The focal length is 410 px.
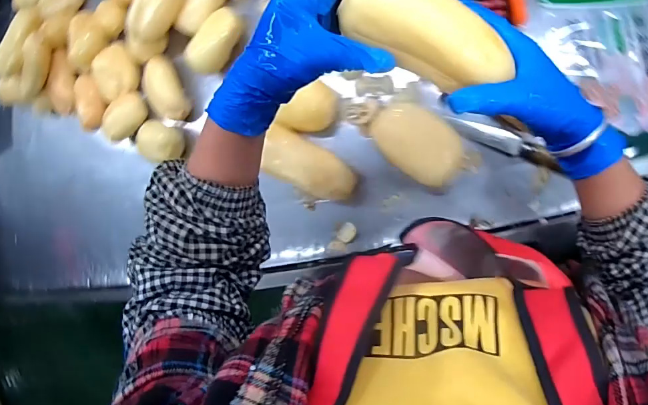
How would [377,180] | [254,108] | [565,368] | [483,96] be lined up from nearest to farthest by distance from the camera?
[565,368] < [483,96] < [254,108] < [377,180]

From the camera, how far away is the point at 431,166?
0.488m

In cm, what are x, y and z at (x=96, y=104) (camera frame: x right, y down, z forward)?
(-42.4, -16.6, 65.3)

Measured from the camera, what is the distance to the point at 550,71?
0.271 m

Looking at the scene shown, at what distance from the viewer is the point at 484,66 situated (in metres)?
0.266

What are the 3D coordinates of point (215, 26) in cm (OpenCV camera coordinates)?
(-17.3, -25.8, 56.6)

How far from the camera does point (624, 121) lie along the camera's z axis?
44.3 cm

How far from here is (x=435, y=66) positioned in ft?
0.903

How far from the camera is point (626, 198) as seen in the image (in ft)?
0.882

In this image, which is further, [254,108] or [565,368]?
[254,108]

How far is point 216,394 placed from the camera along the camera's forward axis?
0.209m

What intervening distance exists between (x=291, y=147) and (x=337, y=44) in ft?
0.845

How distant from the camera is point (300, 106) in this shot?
523 millimetres

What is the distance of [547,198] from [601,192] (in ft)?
0.713

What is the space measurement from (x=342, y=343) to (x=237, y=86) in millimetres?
200

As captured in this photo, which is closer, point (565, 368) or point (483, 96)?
point (565, 368)

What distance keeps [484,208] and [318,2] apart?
35.5 centimetres

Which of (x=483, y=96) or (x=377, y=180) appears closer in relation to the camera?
(x=483, y=96)

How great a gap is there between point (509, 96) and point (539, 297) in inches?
5.84

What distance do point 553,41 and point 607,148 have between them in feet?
0.917

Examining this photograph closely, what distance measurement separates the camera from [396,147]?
0.497 metres

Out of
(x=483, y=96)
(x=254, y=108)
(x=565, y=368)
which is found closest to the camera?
(x=565, y=368)

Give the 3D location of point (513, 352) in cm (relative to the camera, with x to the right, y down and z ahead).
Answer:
(10.0, 8.5, 19.8)
